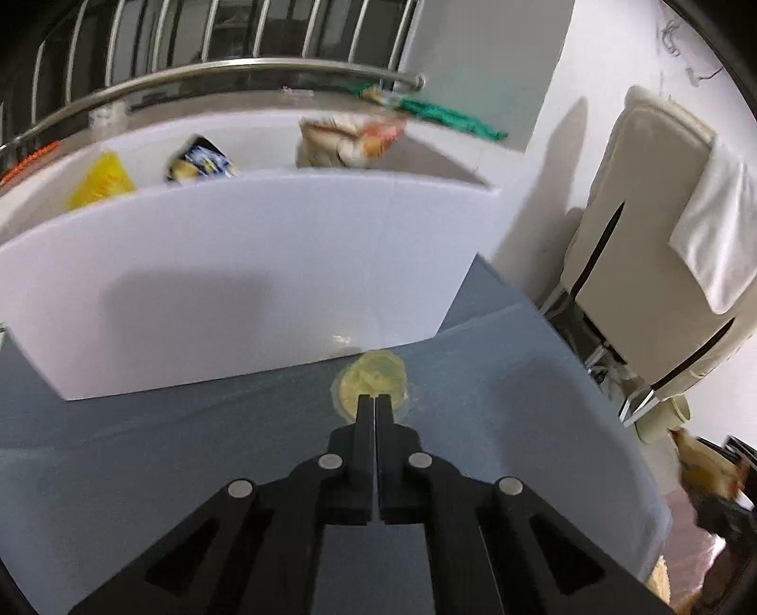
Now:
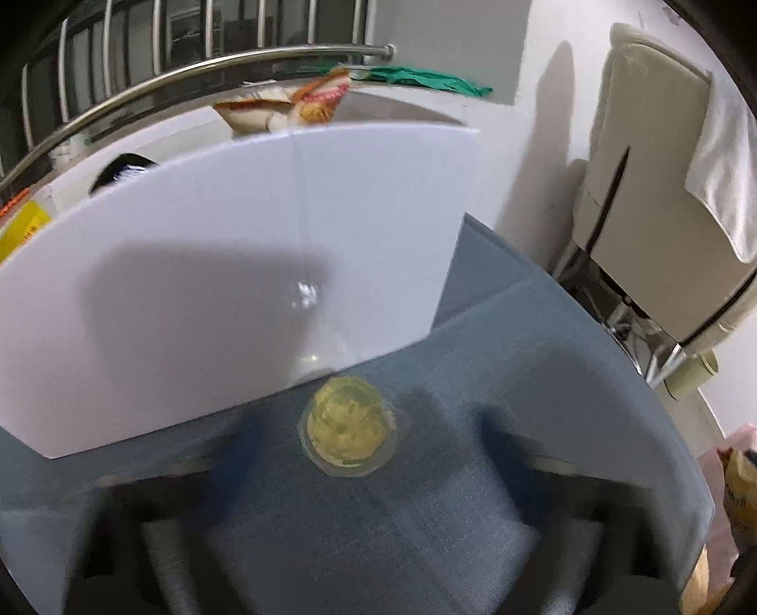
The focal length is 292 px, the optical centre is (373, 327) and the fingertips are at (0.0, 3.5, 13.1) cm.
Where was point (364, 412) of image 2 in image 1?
[387, 381]
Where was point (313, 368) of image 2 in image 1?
[346, 347]
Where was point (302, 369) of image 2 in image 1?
[338, 346]
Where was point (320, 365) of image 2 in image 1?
[352, 346]
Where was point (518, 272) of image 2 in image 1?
[511, 298]
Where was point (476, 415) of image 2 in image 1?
[470, 398]
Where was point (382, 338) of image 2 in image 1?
[402, 332]
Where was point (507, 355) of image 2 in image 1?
[498, 359]
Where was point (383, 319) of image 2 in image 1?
[409, 317]
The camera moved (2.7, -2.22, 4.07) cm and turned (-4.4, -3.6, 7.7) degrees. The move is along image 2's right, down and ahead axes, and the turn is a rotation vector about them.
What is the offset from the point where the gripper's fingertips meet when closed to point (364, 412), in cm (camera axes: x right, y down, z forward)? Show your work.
In image 1: (387, 381)
Lens distortion: small
With the camera's turn undone = (387, 381) rotated by (4.4, 3.6, -7.7) degrees = (411, 355)
Shift in y = 355 - 412 = -57 px
Pixels from centre = 355 - 327 = 28 px
Depth = (focal length * move down - pixels from centre * move ahead) / shift = (292 * (-2.22) - 28 * 4.07) / (-57) = (-648.24 - 113.96) / (-57) = -762.2 / (-57) = 13.4 cm
Right of the camera = (x - centre x) * depth / focal length = (364 - 373) * 13.4 / 292 = -0.4 cm
Down from the camera = (y - centre y) * depth / focal length = (412 - 327) * 13.4 / 292 = 3.9 cm
Offset = (right, down, depth) - fingertips = (-0.4, 3.9, 13.4) - (0.0, 3.5, 13.1) = (-0.4, 0.4, 0.3) cm
Would closing now pinch that exact spot? yes
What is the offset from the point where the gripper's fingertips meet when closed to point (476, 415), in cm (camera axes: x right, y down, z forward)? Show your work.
In image 1: (470, 398)
Lens distortion: small
With the camera's turn undone = (470, 398) rotated by (4.4, 3.6, -7.7) degrees = (497, 361)
Shift in y = 361 - 415 = -54 px
Pixels from centre = 361 - 327 = 34 px
Depth = (focal length * move down - pixels from centre * move ahead) / shift = (292 * (-2.22) - 34 * 4.07) / (-54) = (-648.24 - 138.38) / (-54) = -786.62 / (-54) = 14.6 cm
Right of the camera: about 5.5 cm
Down from the camera: about 4.7 cm
Offset = (right, down, depth) - fingertips = (5.5, 4.7, 14.6) - (0.0, 3.5, 13.1) = (5.5, 1.2, 1.5) cm
Would closing now pinch that exact spot? no
